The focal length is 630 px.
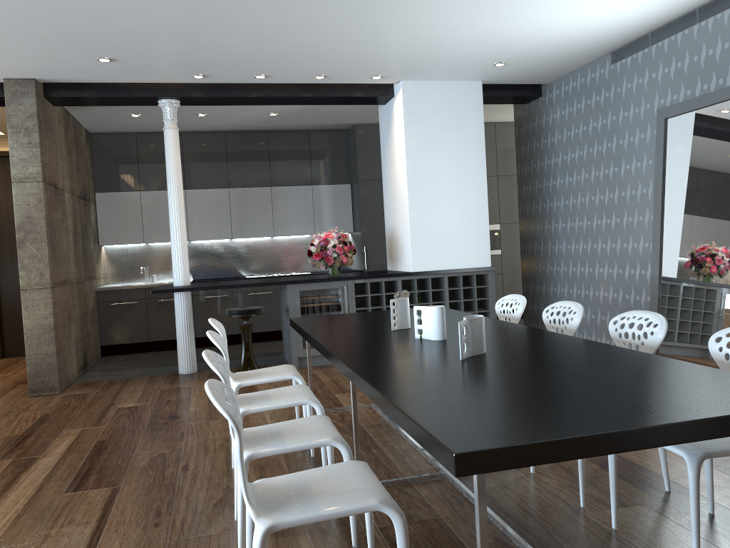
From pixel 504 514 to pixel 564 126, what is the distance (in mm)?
5271

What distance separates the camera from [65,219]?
6819 millimetres

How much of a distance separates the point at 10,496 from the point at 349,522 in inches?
76.6

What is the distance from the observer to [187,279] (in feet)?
22.1

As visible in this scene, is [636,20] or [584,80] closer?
[636,20]

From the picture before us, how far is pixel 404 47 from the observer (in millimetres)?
5654

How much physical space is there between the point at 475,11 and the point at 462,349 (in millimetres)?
3216

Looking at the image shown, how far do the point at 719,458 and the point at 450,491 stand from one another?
4.91 feet

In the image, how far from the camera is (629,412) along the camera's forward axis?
1.78 metres

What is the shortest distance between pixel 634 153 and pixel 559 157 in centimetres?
132

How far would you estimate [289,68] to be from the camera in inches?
241

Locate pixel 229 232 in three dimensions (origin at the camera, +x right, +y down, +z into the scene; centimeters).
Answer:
(-194, -59, 902)

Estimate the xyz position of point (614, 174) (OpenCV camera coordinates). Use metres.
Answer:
(2.46, -0.98, 6.25)

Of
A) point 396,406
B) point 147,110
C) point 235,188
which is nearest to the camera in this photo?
point 396,406

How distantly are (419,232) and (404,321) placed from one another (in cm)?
318

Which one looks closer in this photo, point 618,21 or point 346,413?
point 346,413

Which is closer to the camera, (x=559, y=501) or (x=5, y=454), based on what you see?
(x=559, y=501)

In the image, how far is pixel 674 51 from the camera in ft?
17.6

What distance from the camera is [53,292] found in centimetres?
610

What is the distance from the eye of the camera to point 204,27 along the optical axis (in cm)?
487

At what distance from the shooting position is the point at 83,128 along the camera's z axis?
26.6ft

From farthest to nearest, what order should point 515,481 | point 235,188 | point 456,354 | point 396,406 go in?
point 235,188 > point 515,481 > point 456,354 > point 396,406

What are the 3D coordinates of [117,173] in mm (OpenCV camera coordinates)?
(-3390, -1370, 8650)
